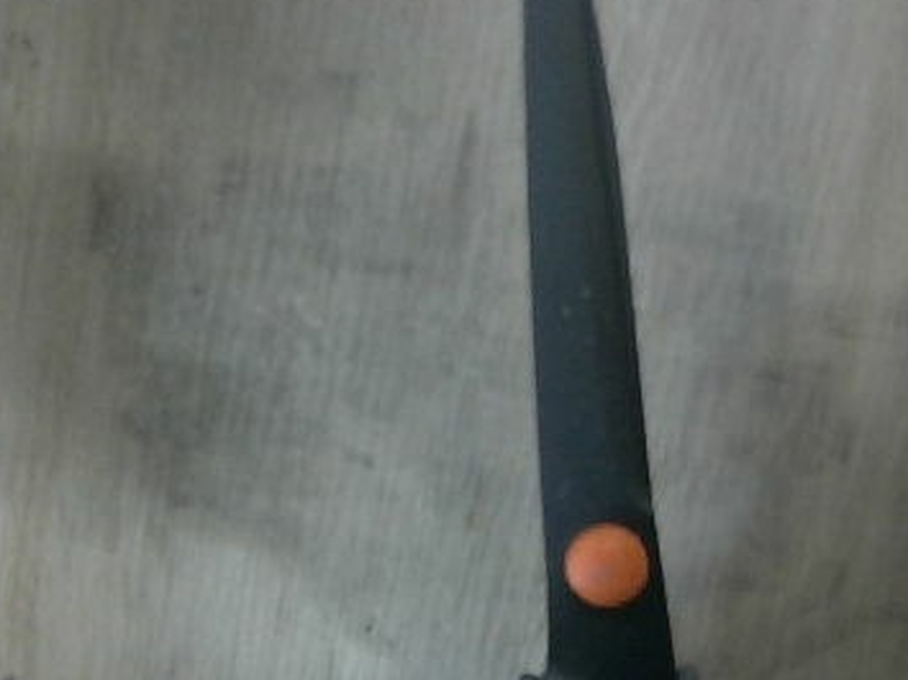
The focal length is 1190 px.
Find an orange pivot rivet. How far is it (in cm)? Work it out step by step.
Pixel: (609, 563)
Endpoints: (606, 522), (606, 606)
Apparent span = 606 - 522 = 84 px
Actual span ~ 1.0 cm
Depth = focal length * actual span / apparent span = 1190 * 1.0 / 84 = 14.2 cm
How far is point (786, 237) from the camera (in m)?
0.162
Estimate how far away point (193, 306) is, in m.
0.164
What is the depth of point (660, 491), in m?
0.167
